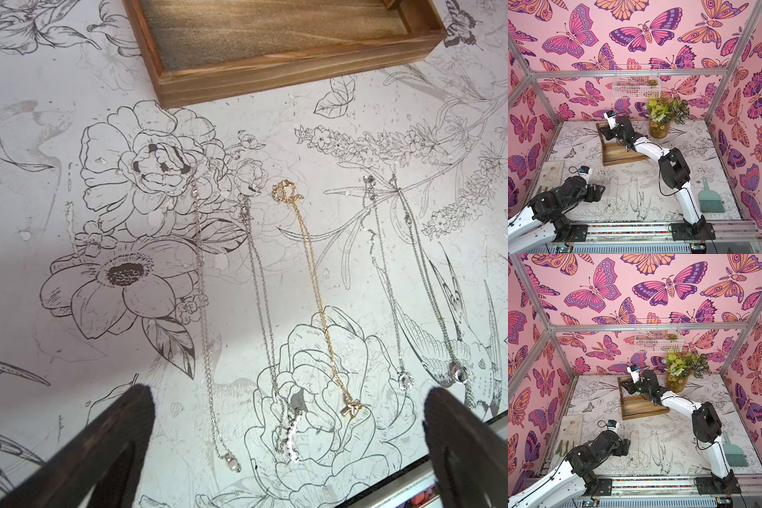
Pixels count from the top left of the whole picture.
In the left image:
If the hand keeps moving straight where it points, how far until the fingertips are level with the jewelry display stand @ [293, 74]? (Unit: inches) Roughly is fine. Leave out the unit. 9
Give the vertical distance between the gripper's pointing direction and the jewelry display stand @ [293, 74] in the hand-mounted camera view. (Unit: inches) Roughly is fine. up by 3
